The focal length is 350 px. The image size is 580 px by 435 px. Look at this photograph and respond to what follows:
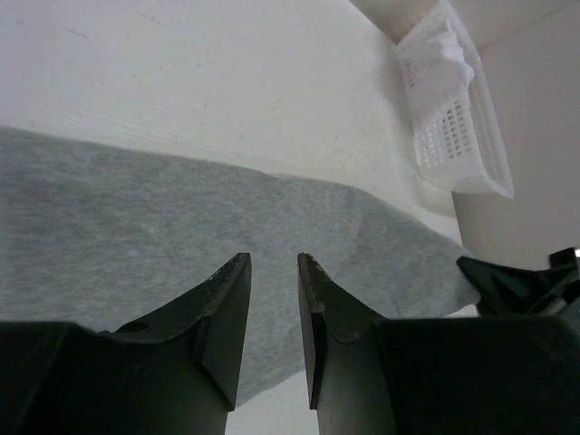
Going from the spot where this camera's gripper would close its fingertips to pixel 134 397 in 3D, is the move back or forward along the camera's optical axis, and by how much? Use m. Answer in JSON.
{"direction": "back", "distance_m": 0.102}

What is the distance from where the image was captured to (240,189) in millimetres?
302

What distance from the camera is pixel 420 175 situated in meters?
0.622

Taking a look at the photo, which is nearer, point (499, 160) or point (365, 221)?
point (365, 221)

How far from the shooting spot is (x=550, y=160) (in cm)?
67.0

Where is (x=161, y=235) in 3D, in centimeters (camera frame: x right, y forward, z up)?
(-8.2, 23.9, -0.9)

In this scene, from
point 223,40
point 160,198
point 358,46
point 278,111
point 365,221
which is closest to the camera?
point 160,198

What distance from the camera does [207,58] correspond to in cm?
30.9

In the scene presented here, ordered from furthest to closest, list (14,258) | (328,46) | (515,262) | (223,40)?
(515,262) → (328,46) → (223,40) → (14,258)

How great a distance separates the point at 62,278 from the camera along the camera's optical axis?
0.190 m

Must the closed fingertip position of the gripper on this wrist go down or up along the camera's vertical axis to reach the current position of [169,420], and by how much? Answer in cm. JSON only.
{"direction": "down", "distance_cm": 1.7}

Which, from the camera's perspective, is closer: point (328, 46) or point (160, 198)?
point (160, 198)

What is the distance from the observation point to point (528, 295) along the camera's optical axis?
36.3 cm

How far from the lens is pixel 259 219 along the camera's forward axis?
0.305 meters

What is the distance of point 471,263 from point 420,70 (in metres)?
0.403

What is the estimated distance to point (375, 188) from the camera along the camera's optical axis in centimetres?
48.6

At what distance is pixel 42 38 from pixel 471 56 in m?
0.810

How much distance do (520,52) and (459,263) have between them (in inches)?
23.71

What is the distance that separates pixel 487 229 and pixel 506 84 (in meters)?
0.308

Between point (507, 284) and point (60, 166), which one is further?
point (507, 284)

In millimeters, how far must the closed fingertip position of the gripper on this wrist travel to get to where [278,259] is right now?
157

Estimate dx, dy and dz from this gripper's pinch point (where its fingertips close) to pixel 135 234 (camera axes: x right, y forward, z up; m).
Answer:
(-0.090, 0.077, 0.009)

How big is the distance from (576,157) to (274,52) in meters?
0.611

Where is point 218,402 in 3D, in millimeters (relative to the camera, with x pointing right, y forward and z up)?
(-16, 87, -45)

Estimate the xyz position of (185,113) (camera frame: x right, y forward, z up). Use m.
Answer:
(-0.078, 0.279, 0.086)

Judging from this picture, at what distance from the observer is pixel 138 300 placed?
0.705 feet

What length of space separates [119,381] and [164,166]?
229mm
